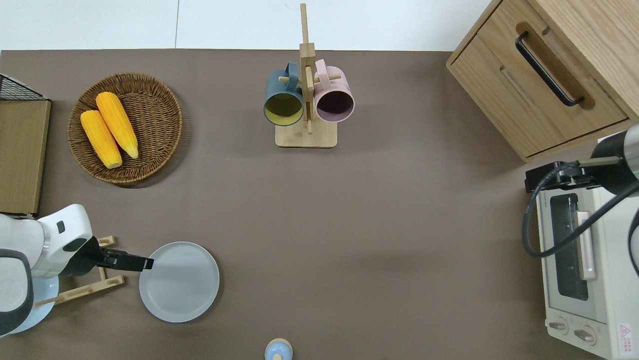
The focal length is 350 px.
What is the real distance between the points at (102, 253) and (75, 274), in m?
0.051
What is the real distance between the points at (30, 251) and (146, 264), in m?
0.208
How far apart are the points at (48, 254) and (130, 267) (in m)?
0.135
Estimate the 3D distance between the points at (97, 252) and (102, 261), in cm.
2.0
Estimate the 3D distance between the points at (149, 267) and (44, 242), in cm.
20.5
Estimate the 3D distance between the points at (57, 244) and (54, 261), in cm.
2.7
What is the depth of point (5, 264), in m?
0.448
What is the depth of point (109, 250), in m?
0.644
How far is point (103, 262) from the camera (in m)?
0.618
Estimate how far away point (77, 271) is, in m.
0.586
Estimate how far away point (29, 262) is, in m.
0.504
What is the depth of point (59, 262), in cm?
54.1
